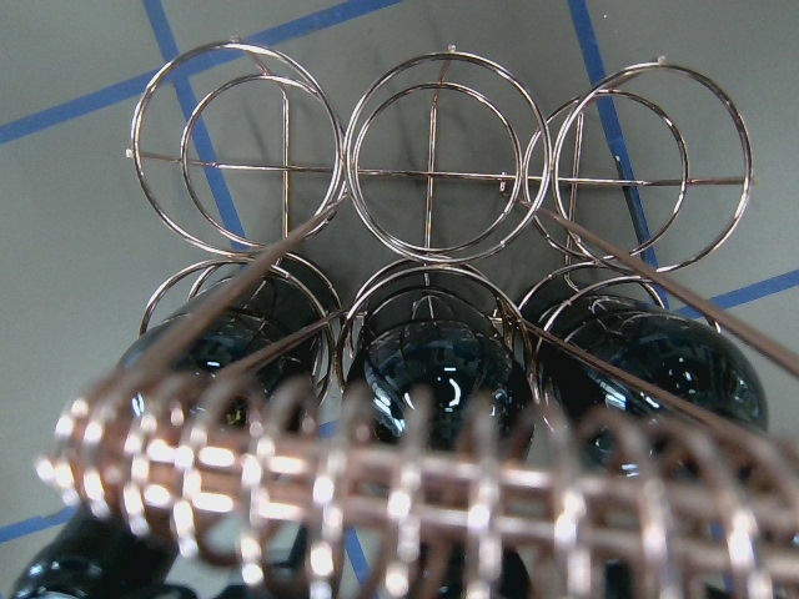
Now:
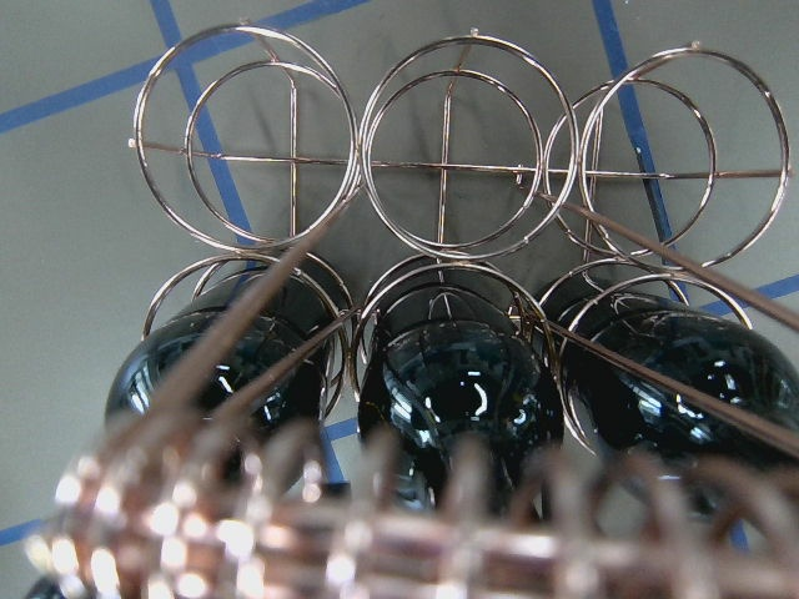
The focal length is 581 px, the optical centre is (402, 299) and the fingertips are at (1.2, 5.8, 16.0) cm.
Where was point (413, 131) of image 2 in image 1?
[401, 141]
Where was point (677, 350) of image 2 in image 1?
[641, 346]
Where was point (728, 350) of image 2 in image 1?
[689, 347]
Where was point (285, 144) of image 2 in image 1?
[277, 153]
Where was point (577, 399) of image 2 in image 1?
[552, 397]
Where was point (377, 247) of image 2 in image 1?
[367, 253]
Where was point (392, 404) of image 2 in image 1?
[372, 399]
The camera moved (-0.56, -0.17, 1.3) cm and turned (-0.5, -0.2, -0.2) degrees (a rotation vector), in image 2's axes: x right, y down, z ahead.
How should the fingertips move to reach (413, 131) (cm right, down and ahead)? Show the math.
In image 1: (401, 141)
Lens distortion: small
With the camera's turn undone = (401, 141) rotated by (0.5, 0.2, 0.2) degrees = (404, 136)
Disparity in x = 404 - 413 = -9 px, too small to triangulate
Estimated depth ≈ 33.6 cm
Right of the camera = (x - centre x) × depth / focal length = (413 - 402) × 33.6 / 581 = 0.6 cm
Down from the camera = (y - centre y) × depth / focal length = (131 - 299) × 33.6 / 581 = -9.7 cm
From the fingertips = (right, down, depth) - fingertips = (0.6, -9.7, 33.6) - (1.2, 5.8, 16.0) = (-0.6, -15.5, 17.6) cm
If I closed now, would that point be between the fingertips? no
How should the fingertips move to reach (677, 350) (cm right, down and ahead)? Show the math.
In image 1: (641, 346)
Lens distortion: small
With the camera's turn undone = (641, 346) rotated by (0.5, 0.2, 0.2) degrees = (643, 342)
Disparity in x = 643 - 677 = -34 px
Pixels from centre = 643 - 402 = 241 px
Depth = (focal length × move right - pixels from centre × move ahead) / disparity = (581 × (-0.56) - 241 × 1.3) / (-34) = (-325.36 - 313.3) / (-34) = -638.66 / (-34) = 18.8 cm
Right of the camera = (x - centre x) × depth / focal length = (677 - 402) × 18.8 / 581 = 8.9 cm
Down from the camera = (y - centre y) × depth / focal length = (350 - 299) × 18.8 / 581 = 1.7 cm
From the fingertips = (right, down, depth) - fingertips = (8.9, 1.7, 18.8) - (1.2, 5.8, 16.0) = (7.7, -4.1, 2.8) cm
If I closed now, would that point be between the fingertips? no
